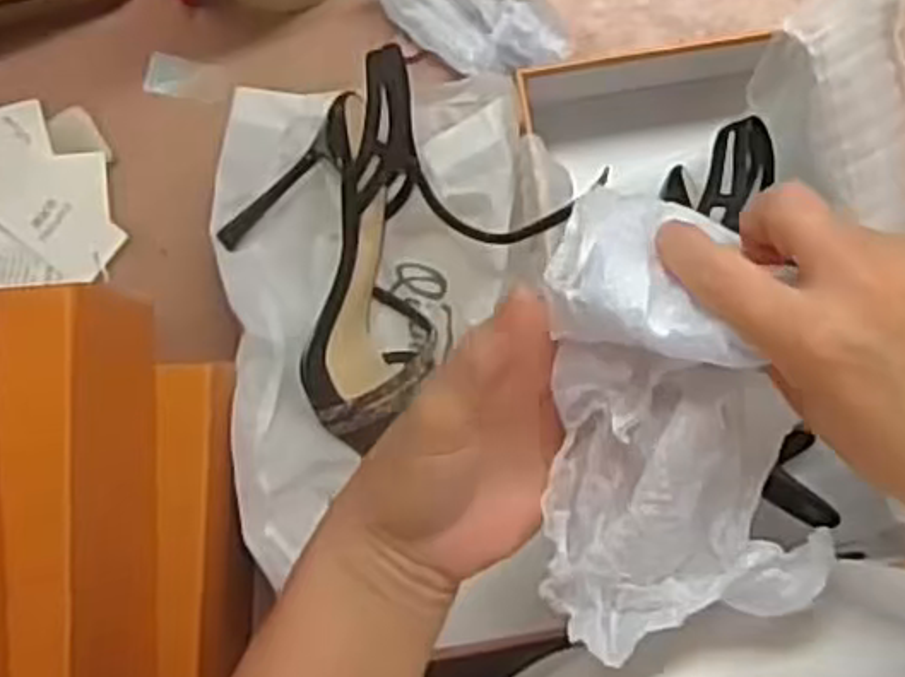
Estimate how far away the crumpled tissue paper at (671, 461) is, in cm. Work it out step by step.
Edge pixels: (580, 202), (701, 615)
Real size ≈ 15.1 cm
Size in pixels = √((701 − 580)² + (615 − 202)²) = 430 px
Focal length ≈ 1120 px
Depth = focal length × real size / size in pixels = 1120 × 15.1 / 430 = 39.3 cm
